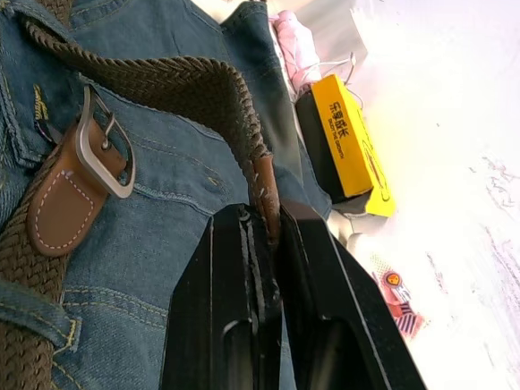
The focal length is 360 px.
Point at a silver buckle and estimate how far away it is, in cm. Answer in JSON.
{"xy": [87, 158], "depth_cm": 14.1}
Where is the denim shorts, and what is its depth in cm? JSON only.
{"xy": [106, 324], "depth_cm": 15.1}
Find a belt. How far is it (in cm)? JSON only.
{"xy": [202, 89], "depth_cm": 12.1}
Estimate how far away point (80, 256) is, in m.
0.152
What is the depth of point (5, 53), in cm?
15.0
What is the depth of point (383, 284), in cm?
50.6
